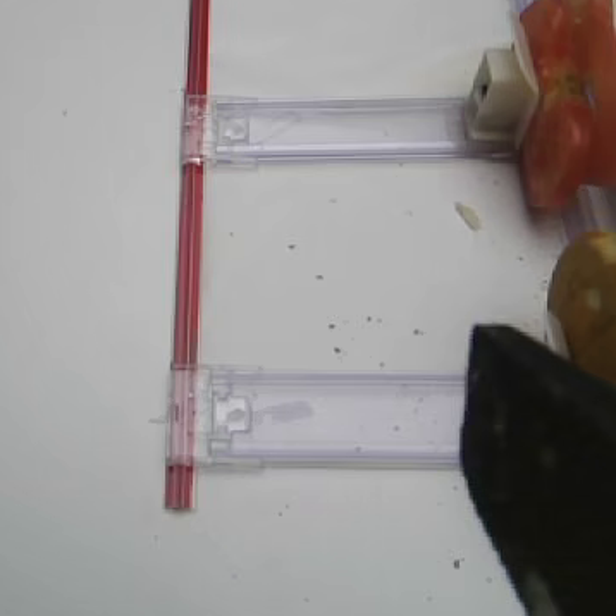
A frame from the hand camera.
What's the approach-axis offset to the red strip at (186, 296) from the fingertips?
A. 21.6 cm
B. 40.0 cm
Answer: A
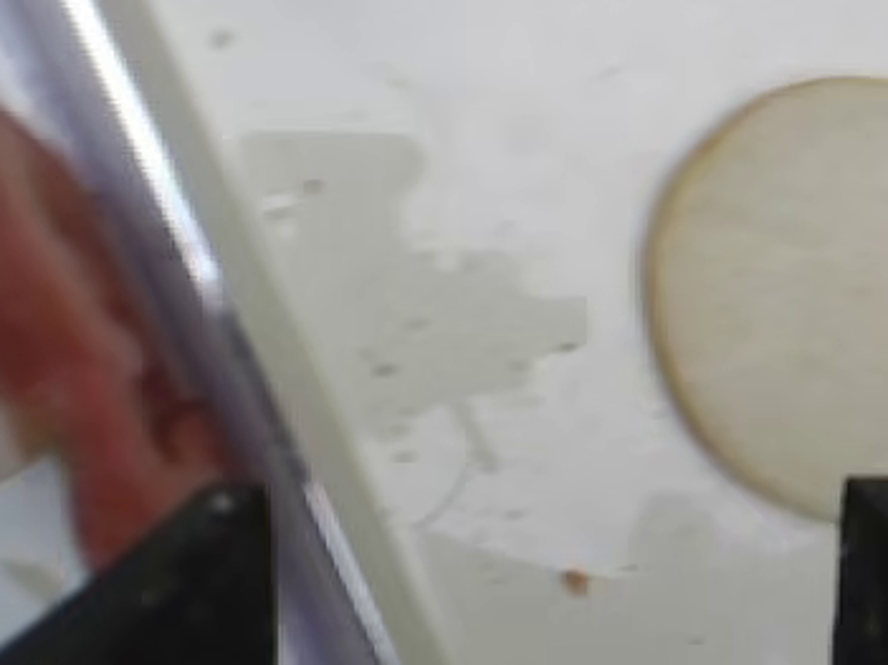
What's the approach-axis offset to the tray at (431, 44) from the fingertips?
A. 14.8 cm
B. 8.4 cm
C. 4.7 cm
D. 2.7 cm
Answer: A
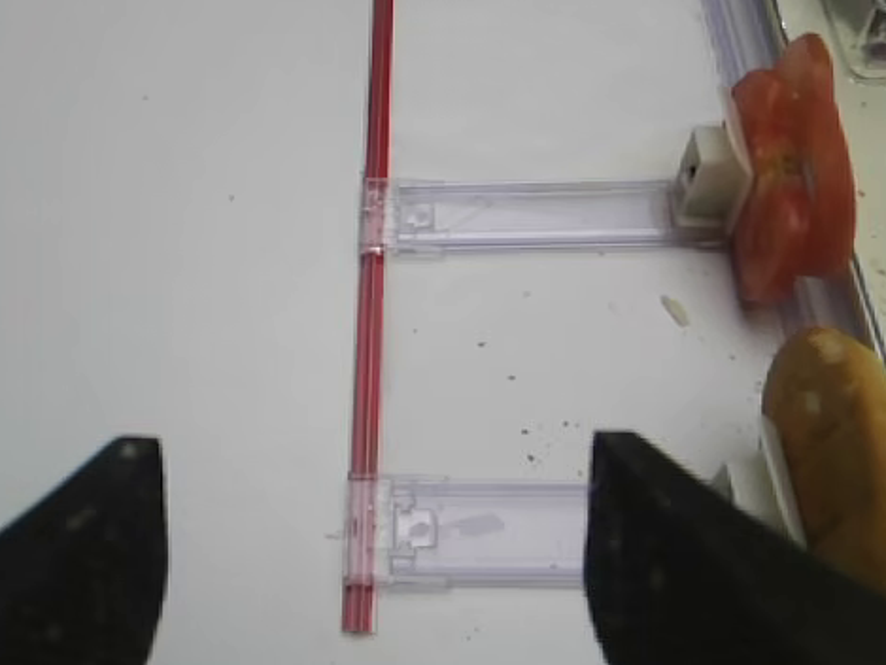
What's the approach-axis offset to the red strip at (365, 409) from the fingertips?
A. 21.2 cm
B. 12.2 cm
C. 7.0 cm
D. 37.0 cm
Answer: A
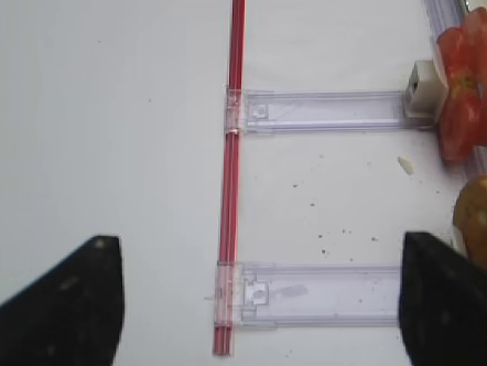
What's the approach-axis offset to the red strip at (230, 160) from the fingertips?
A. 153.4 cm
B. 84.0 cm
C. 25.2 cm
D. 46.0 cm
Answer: C
